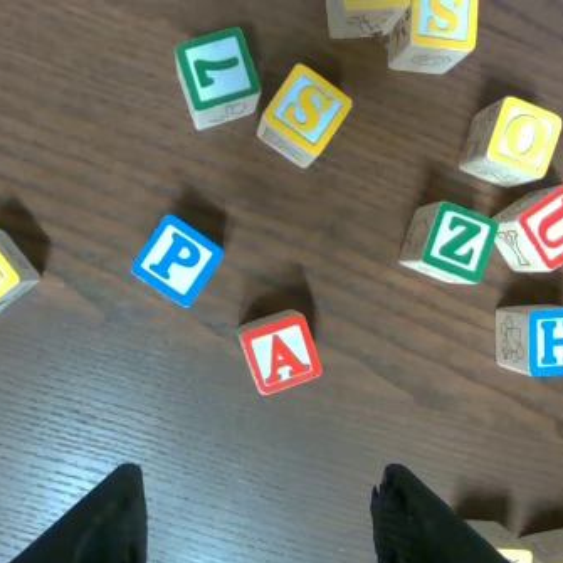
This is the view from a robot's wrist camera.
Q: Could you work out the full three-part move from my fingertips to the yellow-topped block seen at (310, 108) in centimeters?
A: Right: 2.4 cm; up: 4.4 cm; forward: 17.8 cm.
